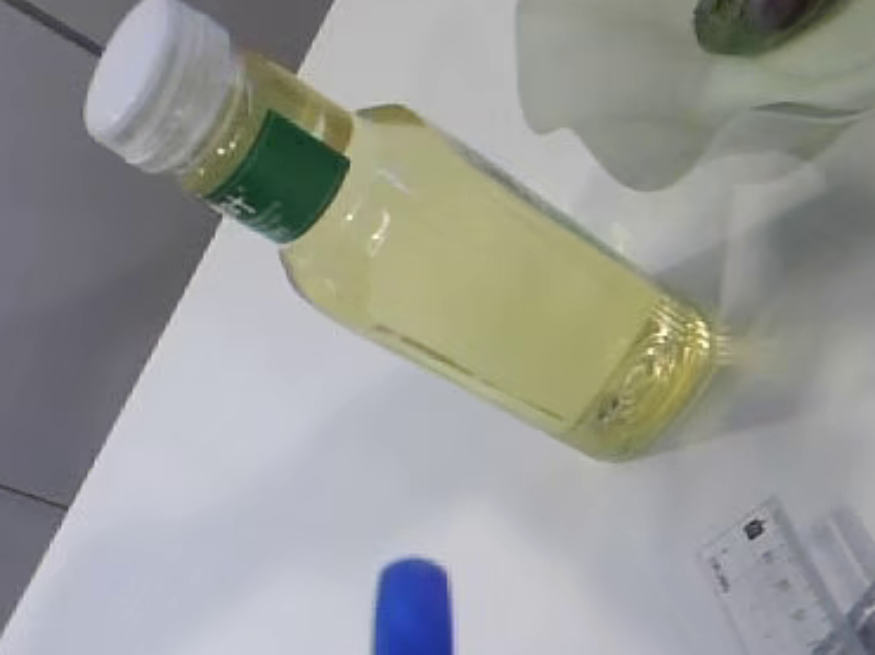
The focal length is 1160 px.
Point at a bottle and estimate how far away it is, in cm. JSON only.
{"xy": [412, 240], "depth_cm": 32.3}
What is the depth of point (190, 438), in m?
0.662
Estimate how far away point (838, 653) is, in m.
0.305
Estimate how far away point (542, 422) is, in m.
0.387
